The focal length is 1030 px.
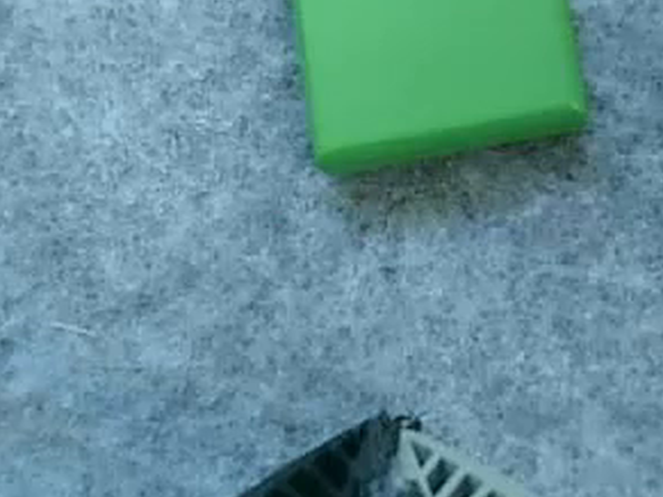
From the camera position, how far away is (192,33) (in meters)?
0.147

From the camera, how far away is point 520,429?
0.129 metres

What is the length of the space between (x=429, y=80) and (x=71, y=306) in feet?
0.191

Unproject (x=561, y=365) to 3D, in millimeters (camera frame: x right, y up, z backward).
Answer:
(29, -15, -128)

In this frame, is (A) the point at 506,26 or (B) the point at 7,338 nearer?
(A) the point at 506,26

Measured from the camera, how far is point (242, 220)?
14.1cm

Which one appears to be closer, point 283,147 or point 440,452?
point 440,452

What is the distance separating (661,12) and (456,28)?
2.8 centimetres

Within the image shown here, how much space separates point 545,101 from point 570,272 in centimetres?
2.2

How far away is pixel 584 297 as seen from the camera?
129 mm

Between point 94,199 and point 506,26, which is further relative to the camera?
point 94,199

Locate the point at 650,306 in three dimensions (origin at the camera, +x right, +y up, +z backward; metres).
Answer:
(0.040, -0.007, -0.127)

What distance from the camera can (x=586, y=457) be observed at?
126 millimetres

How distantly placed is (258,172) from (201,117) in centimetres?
1.1

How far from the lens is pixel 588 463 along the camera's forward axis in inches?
4.96

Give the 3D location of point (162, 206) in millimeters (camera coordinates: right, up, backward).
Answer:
(-23, 6, -144)

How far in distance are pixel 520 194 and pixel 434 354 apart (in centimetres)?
2.4

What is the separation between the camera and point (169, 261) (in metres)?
0.143

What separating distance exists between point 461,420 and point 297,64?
0.174 ft

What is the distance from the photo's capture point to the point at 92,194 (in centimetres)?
14.7

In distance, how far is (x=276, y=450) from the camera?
13.6 centimetres
